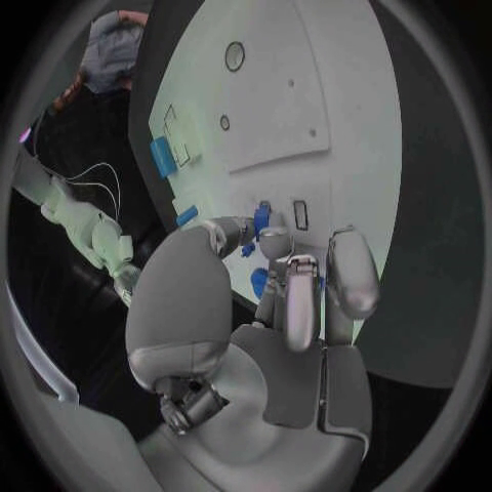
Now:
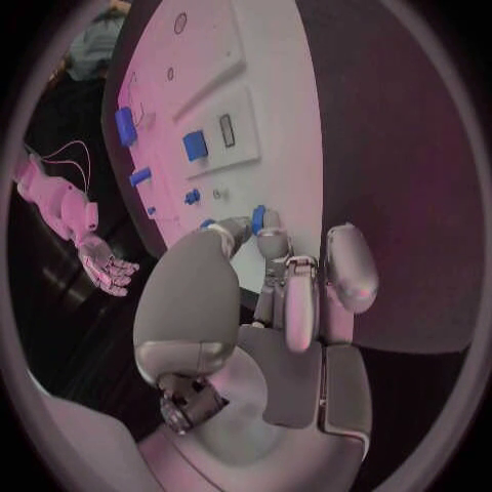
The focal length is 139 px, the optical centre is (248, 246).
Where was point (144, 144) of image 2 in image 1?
[186, 179]
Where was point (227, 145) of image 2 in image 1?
[298, 228]
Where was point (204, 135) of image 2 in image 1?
[272, 209]
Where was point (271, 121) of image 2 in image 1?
[348, 221]
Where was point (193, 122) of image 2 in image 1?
[257, 188]
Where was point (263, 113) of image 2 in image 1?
[342, 211]
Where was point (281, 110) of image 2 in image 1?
[360, 215]
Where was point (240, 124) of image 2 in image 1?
[317, 216]
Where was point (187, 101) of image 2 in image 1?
[250, 165]
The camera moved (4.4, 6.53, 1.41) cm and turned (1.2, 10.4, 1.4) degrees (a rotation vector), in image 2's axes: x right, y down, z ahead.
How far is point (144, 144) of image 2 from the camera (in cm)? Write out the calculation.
Same point in image 1: (186, 179)
Lens distortion: too large to triangulate
Depth ≈ 18.9 cm
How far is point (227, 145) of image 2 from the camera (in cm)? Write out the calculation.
Same point in image 1: (298, 228)
Lens distortion: too large to triangulate
Depth ≈ 11.8 cm
